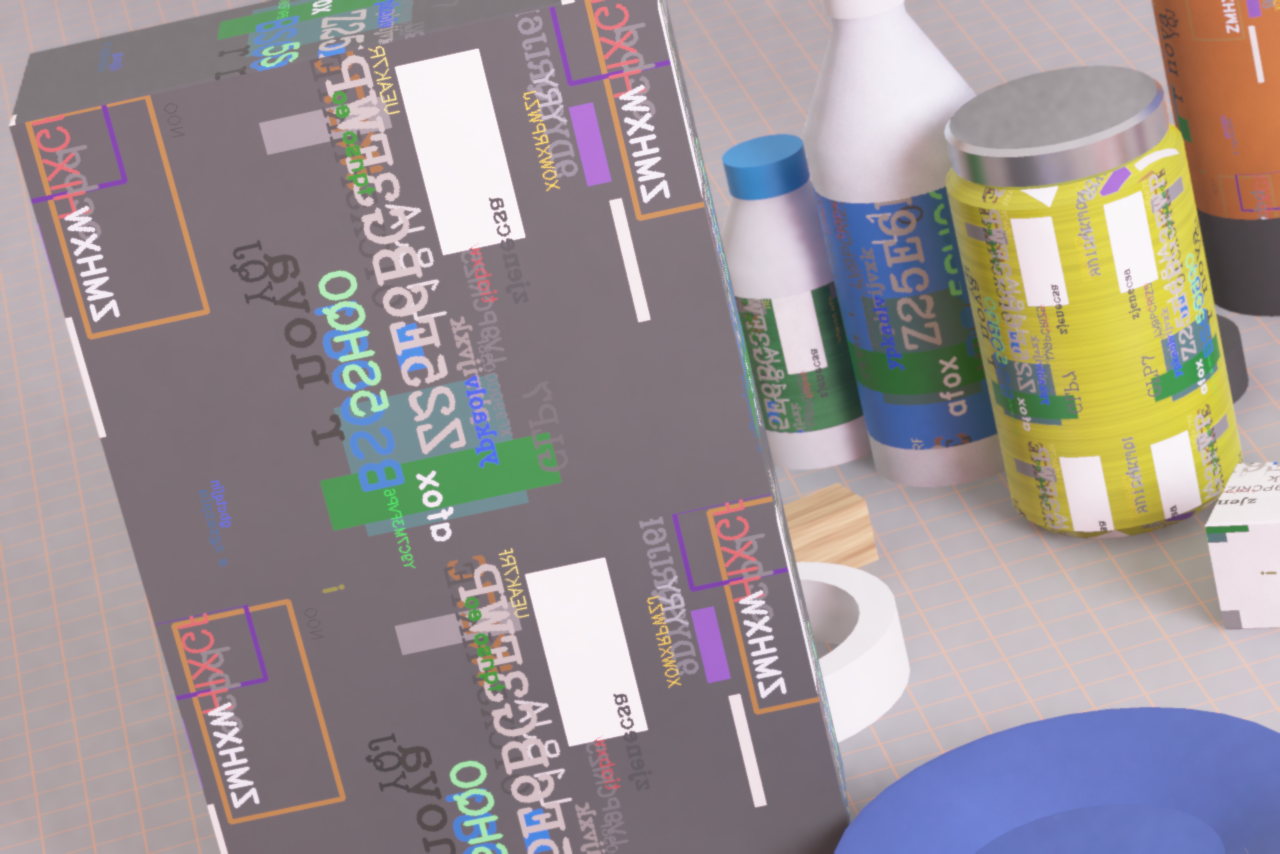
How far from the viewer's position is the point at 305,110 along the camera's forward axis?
4.568ft

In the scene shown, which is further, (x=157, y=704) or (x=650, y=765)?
(x=157, y=704)

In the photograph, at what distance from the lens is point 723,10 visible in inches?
89.09

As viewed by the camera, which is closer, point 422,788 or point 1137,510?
point 422,788

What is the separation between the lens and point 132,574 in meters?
1.816

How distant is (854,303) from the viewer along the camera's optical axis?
67.43 inches

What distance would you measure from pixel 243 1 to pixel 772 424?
0.752 meters

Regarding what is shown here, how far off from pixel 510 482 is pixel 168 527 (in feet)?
0.340

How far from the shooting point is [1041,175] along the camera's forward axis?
1603mm

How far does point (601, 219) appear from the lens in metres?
1.408

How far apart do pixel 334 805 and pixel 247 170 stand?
209 millimetres

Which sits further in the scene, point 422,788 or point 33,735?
point 33,735

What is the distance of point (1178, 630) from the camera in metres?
1.586

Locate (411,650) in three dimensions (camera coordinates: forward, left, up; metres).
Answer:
(1.462, 0.069, -0.068)

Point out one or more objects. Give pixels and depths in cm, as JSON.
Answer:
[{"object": "jar", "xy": [1092, 301], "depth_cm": 161.7}]

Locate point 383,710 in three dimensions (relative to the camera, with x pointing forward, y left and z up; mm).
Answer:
(1469, 78, -86)

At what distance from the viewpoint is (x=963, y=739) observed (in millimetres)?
1550

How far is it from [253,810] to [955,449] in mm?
351
